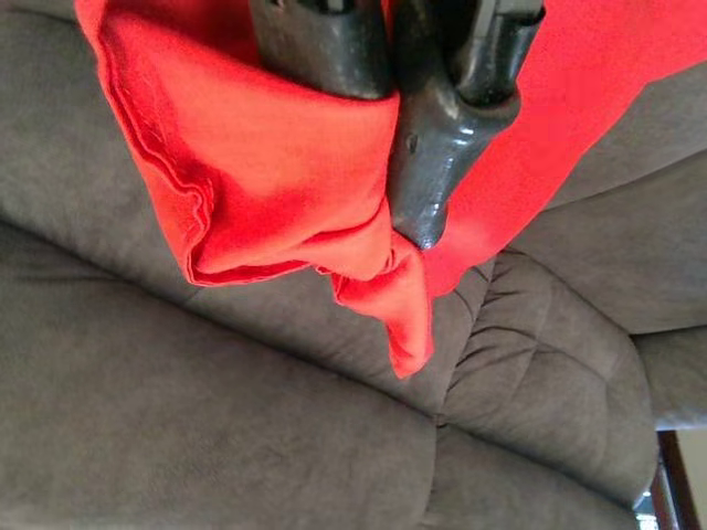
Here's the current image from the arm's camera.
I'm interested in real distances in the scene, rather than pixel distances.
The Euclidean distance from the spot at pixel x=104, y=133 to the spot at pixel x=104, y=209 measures 7 cm.
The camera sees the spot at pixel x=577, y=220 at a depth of 68 cm.
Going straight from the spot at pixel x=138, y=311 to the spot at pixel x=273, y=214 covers 38 cm.
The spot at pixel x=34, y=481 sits 33 cm from the camera.
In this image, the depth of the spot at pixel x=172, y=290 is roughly 43 cm.
